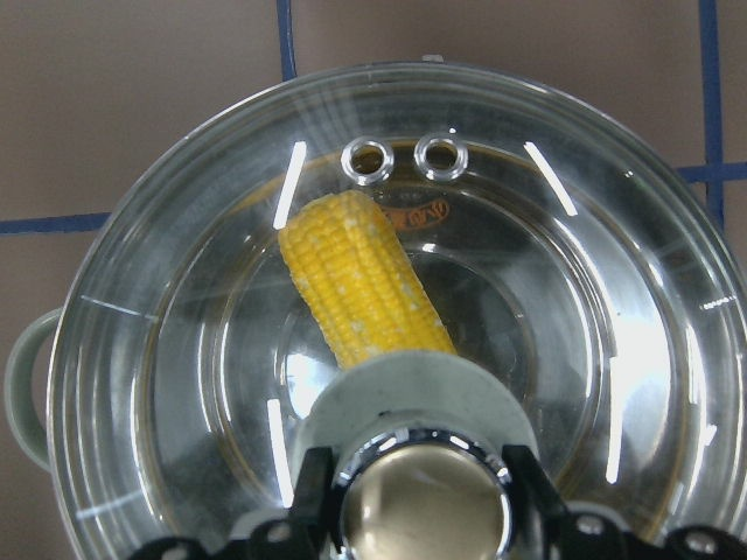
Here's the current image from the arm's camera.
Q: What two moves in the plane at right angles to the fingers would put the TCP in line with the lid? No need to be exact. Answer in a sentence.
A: Lining the jaws up with the lid requires a translation of 8 cm right and 5 cm up.
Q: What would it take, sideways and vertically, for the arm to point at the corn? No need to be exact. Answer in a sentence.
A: The lateral and vertical move bringing the gripper in line with the corn is 2 cm left and 5 cm up.
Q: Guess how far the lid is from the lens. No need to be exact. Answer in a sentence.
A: The camera is separated from the lid by 26 cm.
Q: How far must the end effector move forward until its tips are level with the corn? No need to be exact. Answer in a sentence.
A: Along where the gripper points, the separation between its tips and the corn is 7 cm.
